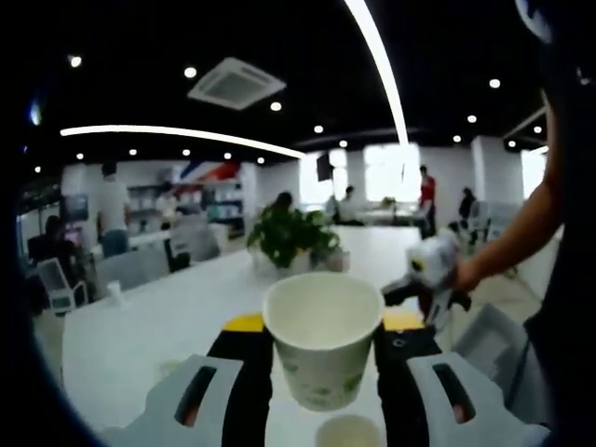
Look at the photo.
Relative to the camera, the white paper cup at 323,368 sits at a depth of 0.078 m.
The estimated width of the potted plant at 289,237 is 0.243 m.
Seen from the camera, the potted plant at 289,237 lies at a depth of 0.736 m.
